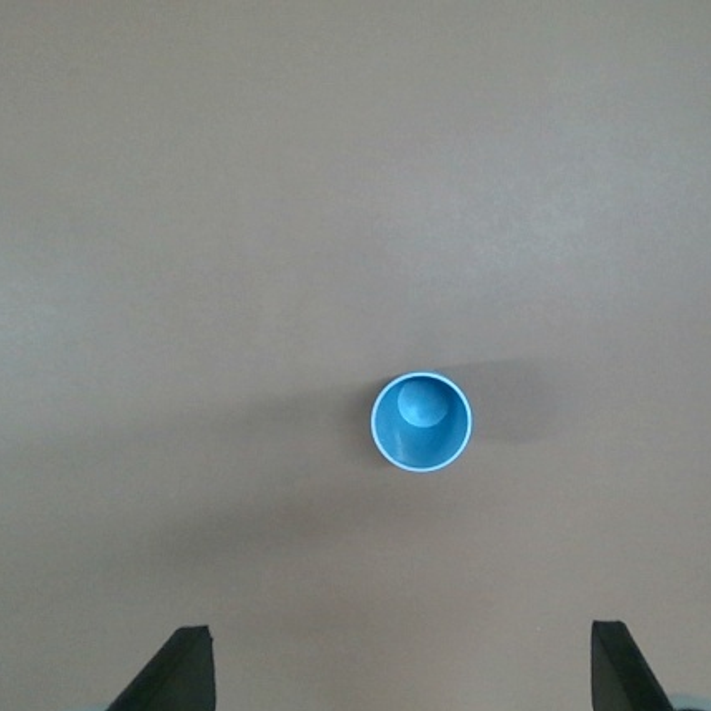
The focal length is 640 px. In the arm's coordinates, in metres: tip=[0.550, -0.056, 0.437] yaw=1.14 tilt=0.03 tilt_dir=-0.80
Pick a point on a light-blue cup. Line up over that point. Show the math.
Light-blue cup: pixel (420, 415)
Spot straight below the gripper: (433, 398)
Error right in the image ≈ -0.013 m
Error up in the image ≈ -0.016 m
Image right, in the arm's axes = (cos(yaw), sin(yaw)) = (cos(1.14), sin(1.14)) = (0.418, 0.909)
Image up, in the arm's axes = (-sin(yaw), cos(yaw)) = (-0.909, 0.418)
Move = error right × image right + error up × image up = -0.013 × (0.418, 0.909) + (-0.016) × (-0.909, 0.418) = (0.009, -0.019) m
Goal = tip + move = (0.550, -0.056) + (0.009, -0.019) = (0.559, -0.075) m
Length of the move = √(0.009² + (-0.019)²) = 0.021 m
Lined up before the move (within 0.02 m)? 0.021 ≥ 0.02, so no
